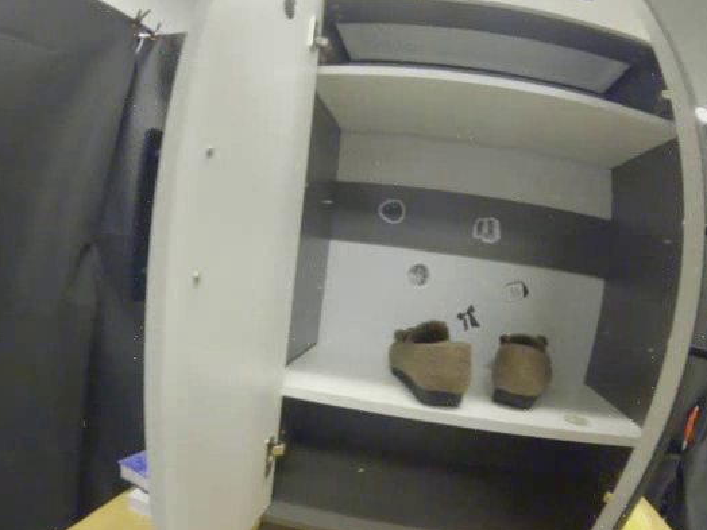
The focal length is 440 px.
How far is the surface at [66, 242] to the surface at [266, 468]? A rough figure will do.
About 879 mm
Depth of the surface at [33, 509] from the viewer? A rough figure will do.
About 708 mm
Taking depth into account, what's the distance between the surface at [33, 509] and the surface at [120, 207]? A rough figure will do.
About 1001 mm
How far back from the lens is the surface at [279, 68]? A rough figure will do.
About 407 mm
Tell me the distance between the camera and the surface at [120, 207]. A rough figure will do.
About 1088 mm
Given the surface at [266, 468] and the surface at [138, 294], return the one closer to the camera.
The surface at [266, 468]
